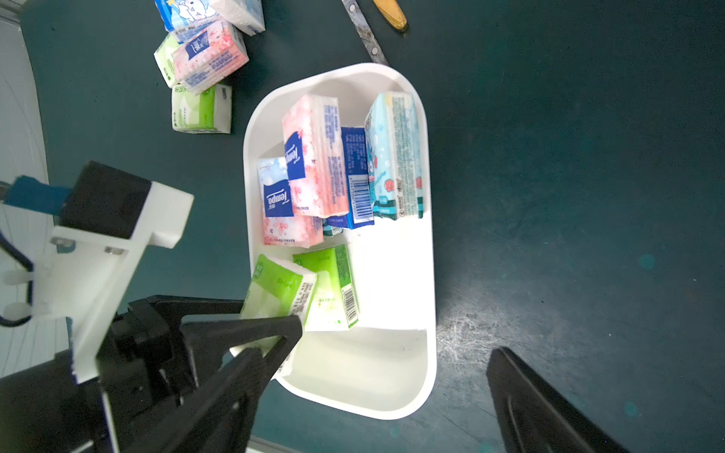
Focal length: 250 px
[request] depth of the spot at pixel (618,291)
I need it in inches.
[reply] 7.4
[request] is the spot at pixel (602,189) further away than 4 inches from cam
[reply] yes
[request] I need the actual distance from the spot at pixel (602,189) to the spot at pixel (585,251), not the on-screen one. I need it in inches.
[reply] 1.8
[request] Tell me the distance from the viewpoint to the spot at pixel (506,283). I need it in inches.
[reply] 8.5
[request] Quick one: the spot at pixel (581,52) or the spot at pixel (352,333), which is farther out from the camera?
[reply] spot at pixel (352,333)
[request] Checking: how far is the spot at pixel (281,233) from my camera right now (inches)?
[reply] 8.8
